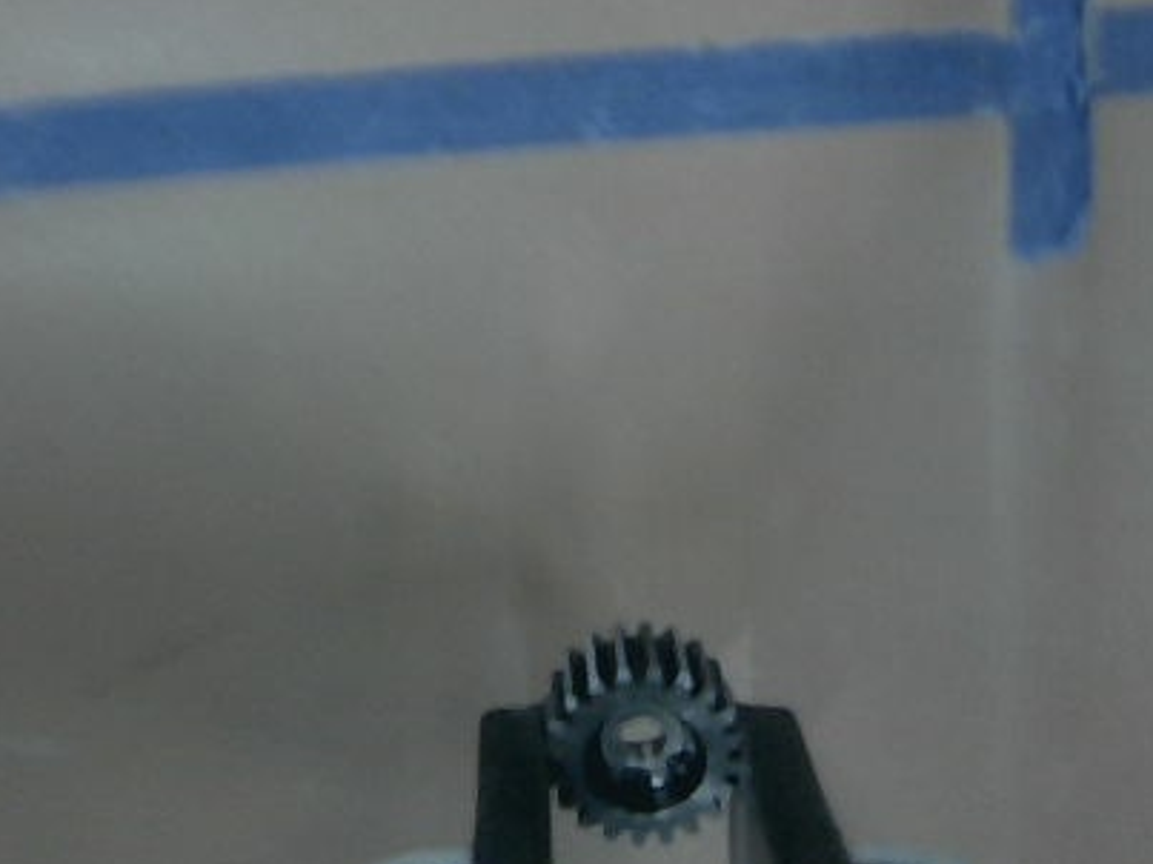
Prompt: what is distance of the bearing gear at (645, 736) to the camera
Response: 14.8 centimetres.

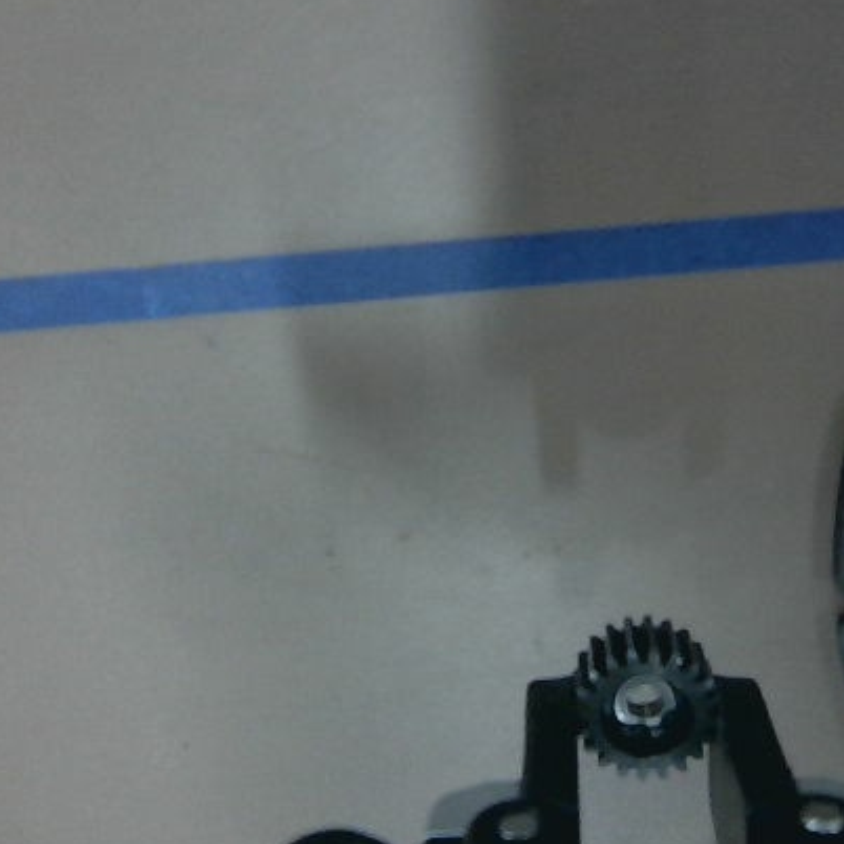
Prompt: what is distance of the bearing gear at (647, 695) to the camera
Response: 14.9 centimetres.

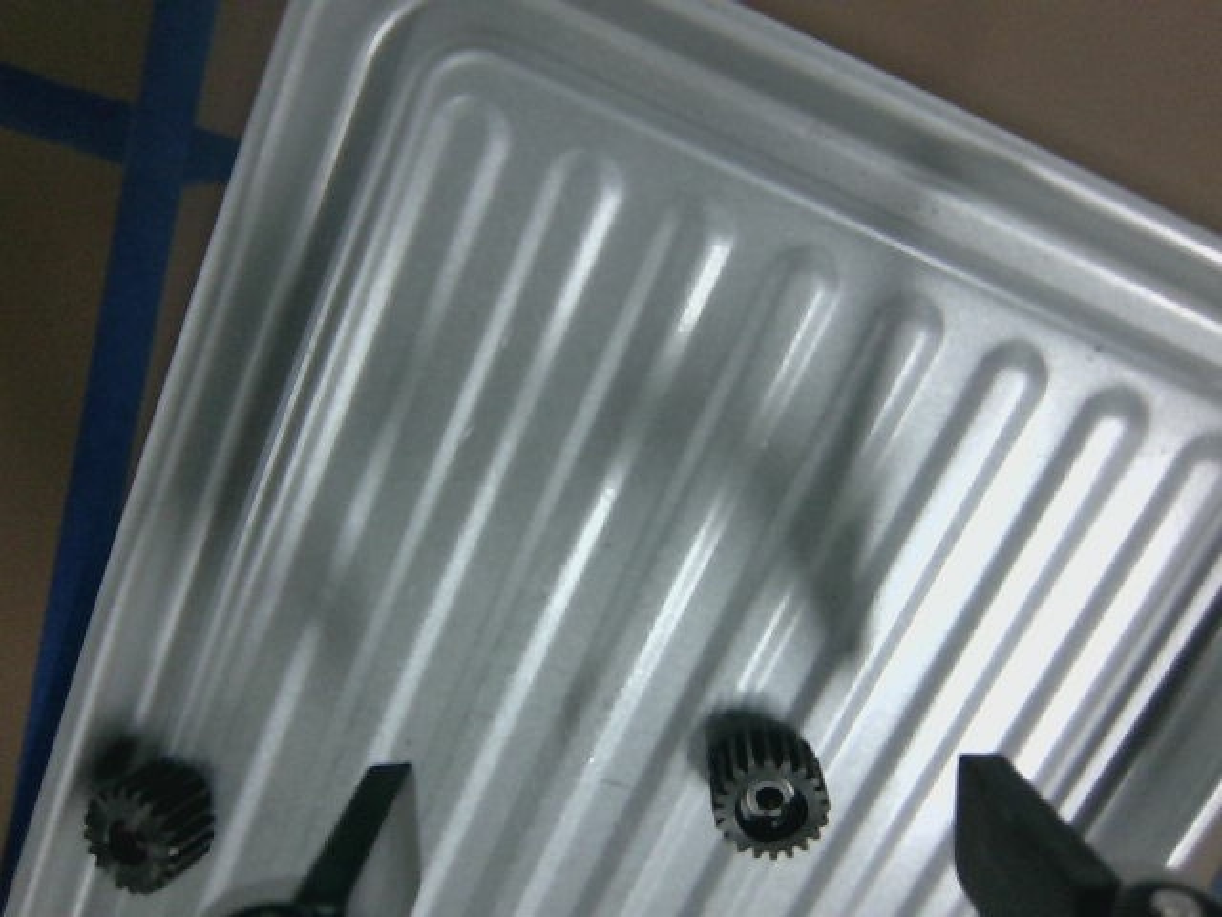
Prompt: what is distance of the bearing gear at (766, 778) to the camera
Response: 16.2 centimetres.

